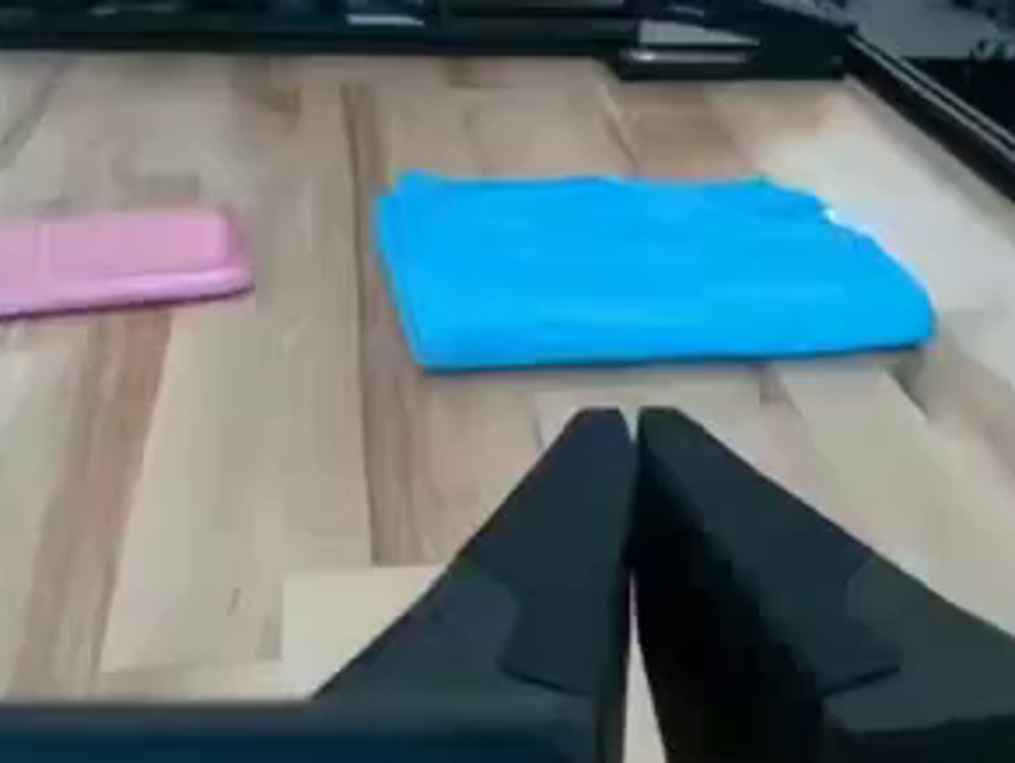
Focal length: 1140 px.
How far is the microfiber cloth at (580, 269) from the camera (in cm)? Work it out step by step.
True size ≈ 21.2 cm
Endpoints: (383, 269), (908, 269)
Size in pixels = 908 - 383 = 525 px
Distance = focal length × true size / size in pixels = 1140 × 21.2 / 525 = 46.0 cm
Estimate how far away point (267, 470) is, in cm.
34.6
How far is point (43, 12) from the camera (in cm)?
68.1
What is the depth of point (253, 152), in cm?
56.8
